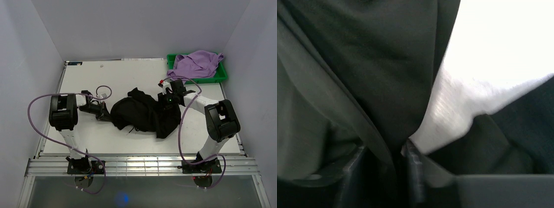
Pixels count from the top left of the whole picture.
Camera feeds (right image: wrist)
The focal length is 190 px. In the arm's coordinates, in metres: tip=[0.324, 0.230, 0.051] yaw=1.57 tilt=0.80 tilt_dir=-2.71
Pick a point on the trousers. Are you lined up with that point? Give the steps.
Trousers: at (361, 59)
Where the gripper would land if lowered vertically: (388, 143)
Offset right in the image: about -0.012 m
Offset up in the image: about 0.060 m
Image right, in the arm's axes = (cos(yaw), sin(yaw)) = (cos(1.57), sin(1.57)) = (0.001, 1.000)
Image up, in the arm's axes = (-sin(yaw), cos(yaw)) = (-1.000, 0.001)
Move = offset right * image right + offset up * image up = -0.012 * (0.001, 1.000) + 0.060 * (-1.000, 0.001) = (-0.060, -0.012) m
Target = tip + move = (0.324, 0.230) + (-0.060, -0.012) = (0.264, 0.218) m
Length of the move = sqrt((-0.060)^2 + (-0.012)^2) = 0.061 m
Lined up (within 0.02 m)? 0.061 >= 0.02, so no
